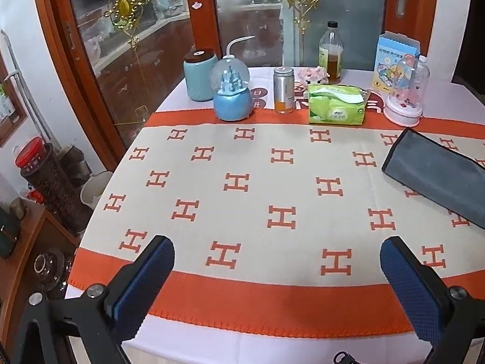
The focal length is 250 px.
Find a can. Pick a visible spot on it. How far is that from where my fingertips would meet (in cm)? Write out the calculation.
Where the fingertips would meet: at (274, 232), depth ~ 13.1 cm
Can: at (283, 75), depth ~ 57.8 cm
Forward = object depth - fingertip depth = 57.8 - 13.1 = 44.7 cm
Right of the fingertips ~ 2.3 cm
Down from the fingertips ~ -25.9 cm
Total distance = sqrt(forward**2 + right**2 + down**2) = sqrt(44.7**2 + 2.3**2 + (-25.9)**2) = 51.7 cm
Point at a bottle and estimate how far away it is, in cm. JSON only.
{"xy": [331, 46], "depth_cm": 67.7}
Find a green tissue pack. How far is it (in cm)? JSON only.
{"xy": [333, 104], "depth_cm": 56.0}
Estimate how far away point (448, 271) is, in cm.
31.7
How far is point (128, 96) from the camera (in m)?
1.07
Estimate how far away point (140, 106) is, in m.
1.11
